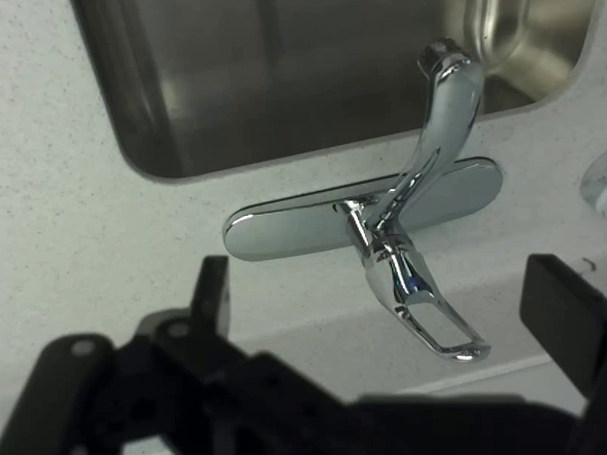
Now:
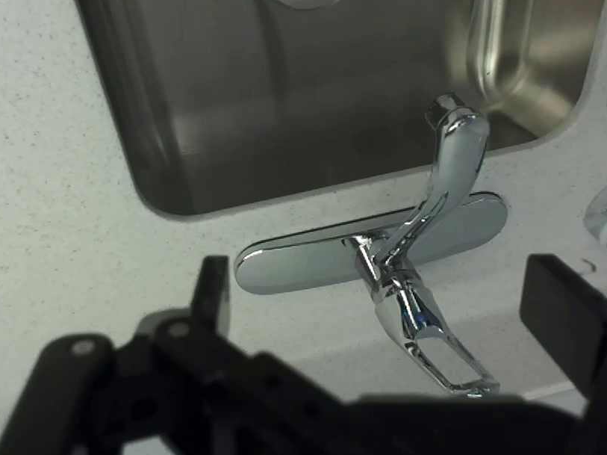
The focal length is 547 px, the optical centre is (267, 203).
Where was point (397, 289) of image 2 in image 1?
[388, 254]
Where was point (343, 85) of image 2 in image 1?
[336, 48]
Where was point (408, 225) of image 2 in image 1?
[398, 186]
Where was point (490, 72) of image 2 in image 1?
[487, 36]
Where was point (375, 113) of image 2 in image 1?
[370, 78]
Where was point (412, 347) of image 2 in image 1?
[402, 311]
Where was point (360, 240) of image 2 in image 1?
[351, 205]
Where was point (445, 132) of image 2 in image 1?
[438, 79]
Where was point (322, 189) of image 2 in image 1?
[313, 152]
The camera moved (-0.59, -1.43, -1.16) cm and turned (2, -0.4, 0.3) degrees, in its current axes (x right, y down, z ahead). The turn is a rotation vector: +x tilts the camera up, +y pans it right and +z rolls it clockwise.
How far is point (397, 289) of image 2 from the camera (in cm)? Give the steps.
Match in image 1: (388, 254)
Lens distortion: small
Corrected for the turn = (388, 254) rotated by (-2, 0.4, -0.3) degrees = (393, 273)
Parallax in y = 273 - 289 = -16 px
Pixels from centre = 273 - 203 = 70 px
Depth = (focal length * move down - pixels from centre * move ahead) / parallax = (547 * (-1.43) - 70 * (-1.16)) / (-16) = (-782.21 - (-81.2)) / (-16) = -701.01 / (-16) = 43.8 cm
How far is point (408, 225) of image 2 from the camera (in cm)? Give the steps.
Match in image 1: (398, 186)
Lens distortion: small
Corrected for the turn = (398, 186) rotated by (-2, 0.4, -0.3) degrees = (402, 204)
Parallax in y = 204 - 225 = -21 px
Pixels from centre = 204 - 203 = 1 px
Depth = (focal length * move down - pixels from centre * move ahead) / parallax = (547 * (-1.43) - 1 * (-1.16)) / (-21) = (-782.21 - (-1.16)) / (-21) = -781.05 / (-21) = 37.2 cm
